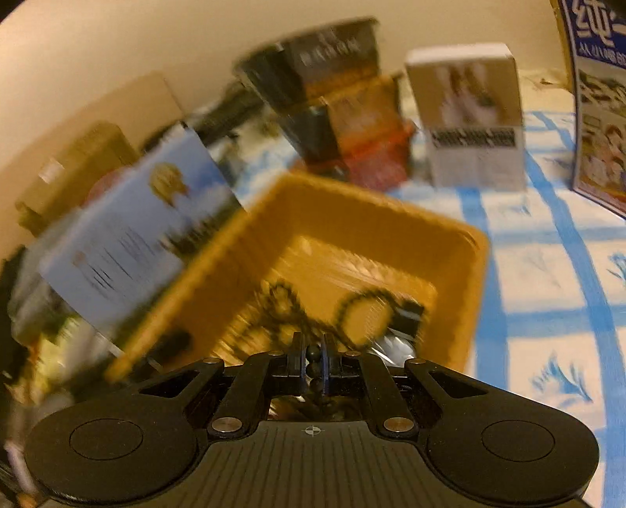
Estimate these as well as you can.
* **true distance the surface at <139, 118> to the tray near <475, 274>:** 1.385 m
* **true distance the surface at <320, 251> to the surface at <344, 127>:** 0.166 m
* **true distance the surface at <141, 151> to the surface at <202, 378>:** 1.246 m
